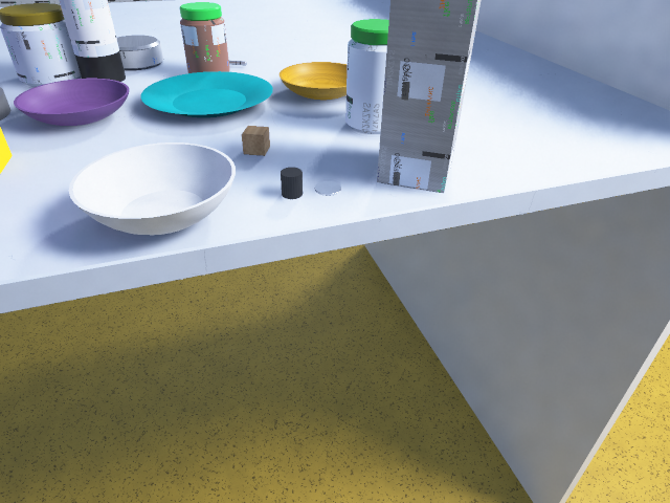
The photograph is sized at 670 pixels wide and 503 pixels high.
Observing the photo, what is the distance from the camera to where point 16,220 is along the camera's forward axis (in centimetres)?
41.5

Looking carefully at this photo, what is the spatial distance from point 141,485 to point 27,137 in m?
0.93

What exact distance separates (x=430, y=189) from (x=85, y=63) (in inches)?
21.05

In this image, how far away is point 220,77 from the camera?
2.285 feet

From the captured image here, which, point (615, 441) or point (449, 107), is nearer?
point (449, 107)

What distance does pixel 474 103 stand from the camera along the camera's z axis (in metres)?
0.67

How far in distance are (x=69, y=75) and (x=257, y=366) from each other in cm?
97.4

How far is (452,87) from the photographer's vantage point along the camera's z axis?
0.41 meters

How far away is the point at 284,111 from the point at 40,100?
0.30 meters

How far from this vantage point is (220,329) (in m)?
1.57

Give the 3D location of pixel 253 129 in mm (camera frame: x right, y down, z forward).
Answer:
(-88, -132, 520)

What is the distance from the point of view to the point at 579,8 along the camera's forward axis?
763mm

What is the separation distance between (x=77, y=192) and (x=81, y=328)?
1.36 metres

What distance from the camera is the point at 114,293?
1.70m

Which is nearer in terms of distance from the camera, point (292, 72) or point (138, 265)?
point (138, 265)

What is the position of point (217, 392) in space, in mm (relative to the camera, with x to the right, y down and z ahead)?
(-336, 401, 1372)

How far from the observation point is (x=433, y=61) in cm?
39.7

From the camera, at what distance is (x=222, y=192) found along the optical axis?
1.258ft

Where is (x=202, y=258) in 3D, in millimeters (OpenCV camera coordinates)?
(-108, 6, 394)

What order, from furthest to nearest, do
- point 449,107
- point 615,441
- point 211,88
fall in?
point 615,441
point 211,88
point 449,107

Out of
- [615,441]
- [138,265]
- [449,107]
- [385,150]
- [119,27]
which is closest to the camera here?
[138,265]

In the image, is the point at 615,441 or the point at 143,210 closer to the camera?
the point at 143,210

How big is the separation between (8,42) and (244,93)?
326mm
